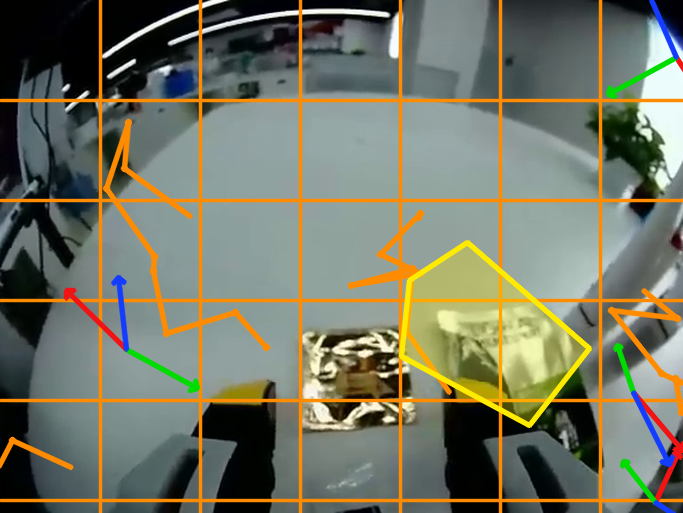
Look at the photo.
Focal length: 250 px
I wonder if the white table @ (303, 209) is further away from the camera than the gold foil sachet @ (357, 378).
Yes.
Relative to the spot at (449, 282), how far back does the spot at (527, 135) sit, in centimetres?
Around 45.5 centimetres.
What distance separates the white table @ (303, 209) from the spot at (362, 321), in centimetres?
Around 13.4 centimetres.
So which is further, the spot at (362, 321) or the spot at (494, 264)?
The spot at (494, 264).
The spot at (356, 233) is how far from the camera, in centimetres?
Around 22.3 centimetres.
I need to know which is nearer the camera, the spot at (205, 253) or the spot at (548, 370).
The spot at (548, 370).
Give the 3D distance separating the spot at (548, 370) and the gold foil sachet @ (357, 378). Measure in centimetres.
Around 14.0 centimetres.
